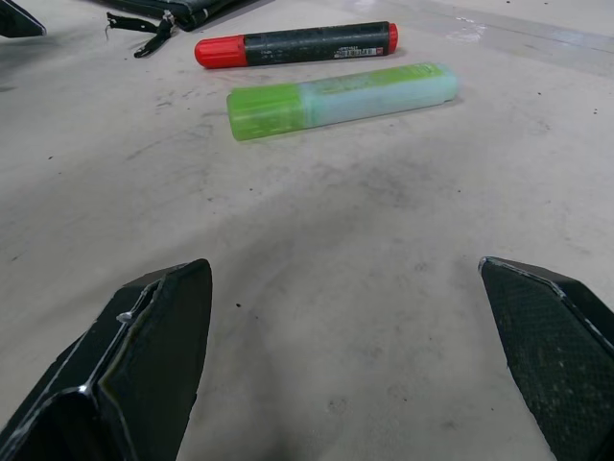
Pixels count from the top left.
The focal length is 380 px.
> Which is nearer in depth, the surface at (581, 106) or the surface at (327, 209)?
the surface at (327, 209)
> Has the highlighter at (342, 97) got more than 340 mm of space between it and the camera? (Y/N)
N
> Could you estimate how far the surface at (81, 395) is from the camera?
55 mm
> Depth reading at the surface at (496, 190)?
138 mm
